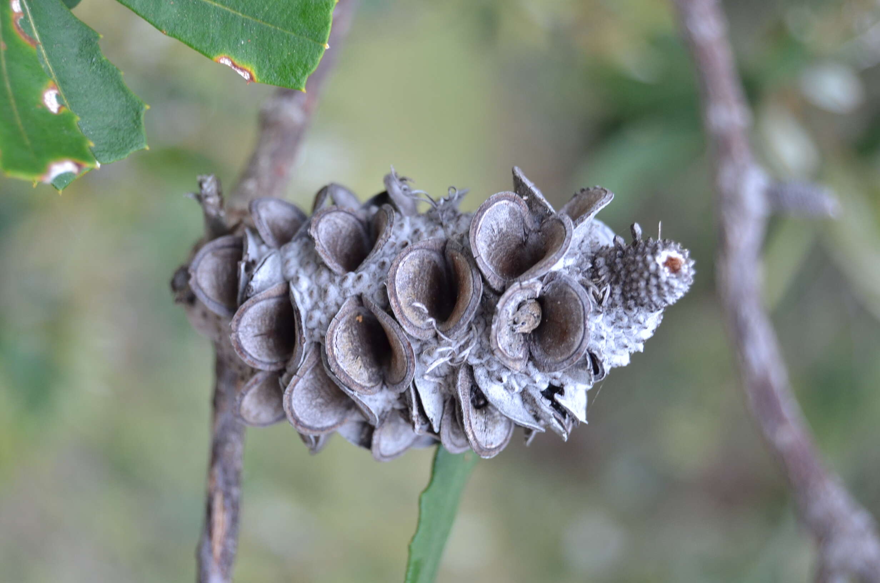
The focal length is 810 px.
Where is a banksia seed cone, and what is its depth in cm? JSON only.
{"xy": [433, 313], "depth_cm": 13.6}
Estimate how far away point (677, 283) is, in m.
0.123
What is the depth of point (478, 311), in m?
0.133
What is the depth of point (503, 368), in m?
0.132
